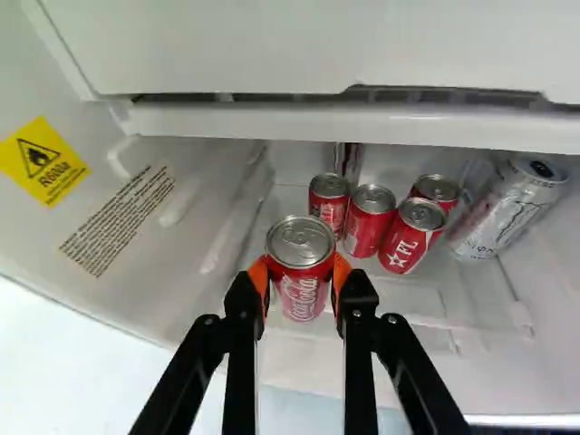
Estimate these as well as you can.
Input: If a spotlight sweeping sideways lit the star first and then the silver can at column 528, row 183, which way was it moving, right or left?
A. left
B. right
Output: B.
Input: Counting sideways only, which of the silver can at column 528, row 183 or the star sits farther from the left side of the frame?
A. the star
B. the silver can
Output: B.
